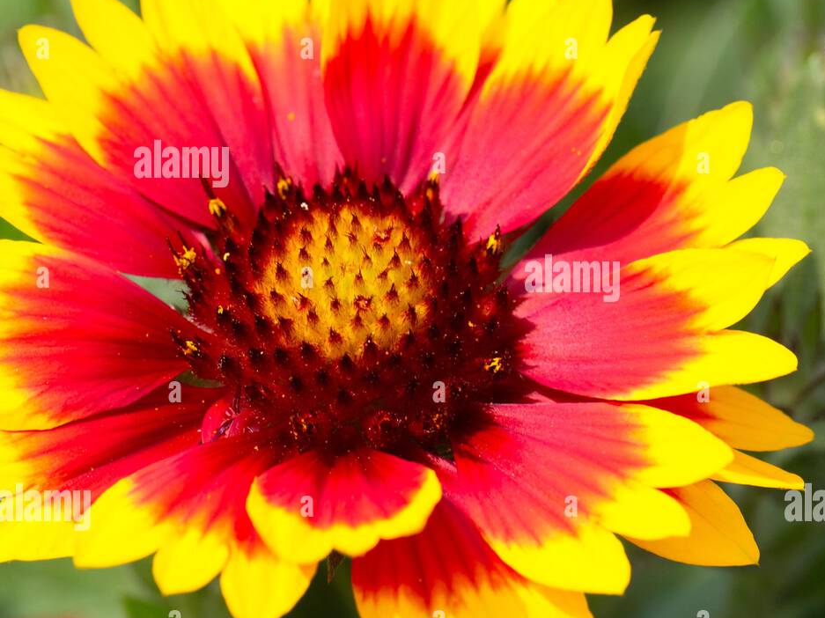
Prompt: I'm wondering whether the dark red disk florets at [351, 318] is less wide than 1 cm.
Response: no

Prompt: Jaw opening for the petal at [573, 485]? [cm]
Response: 1.5 cm

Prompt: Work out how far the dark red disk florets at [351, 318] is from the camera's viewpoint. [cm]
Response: 17.6 cm

